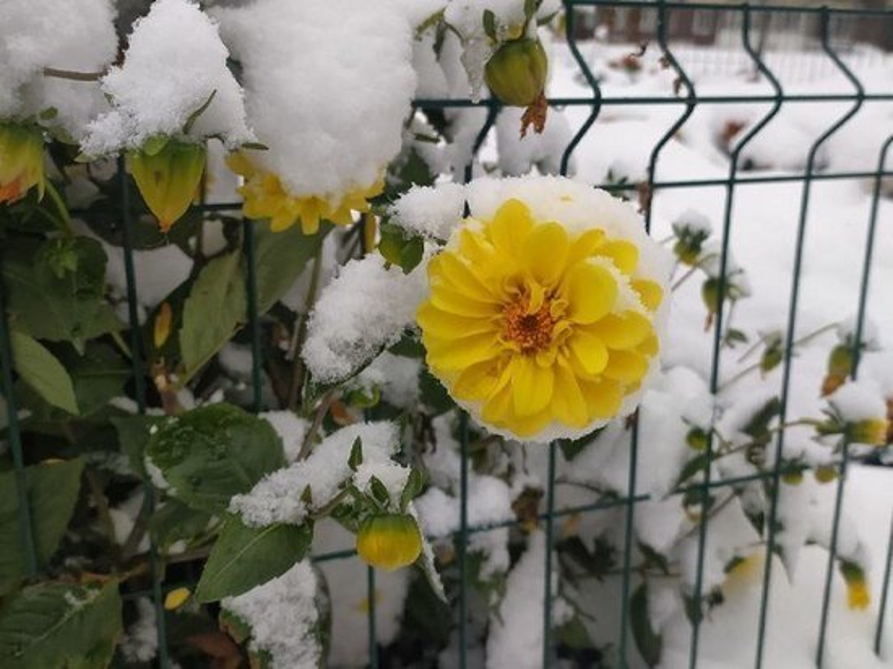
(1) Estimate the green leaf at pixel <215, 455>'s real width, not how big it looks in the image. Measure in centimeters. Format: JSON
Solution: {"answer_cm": 5.1}
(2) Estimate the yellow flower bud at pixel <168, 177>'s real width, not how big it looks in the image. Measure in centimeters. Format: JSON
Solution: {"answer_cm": 2.9}
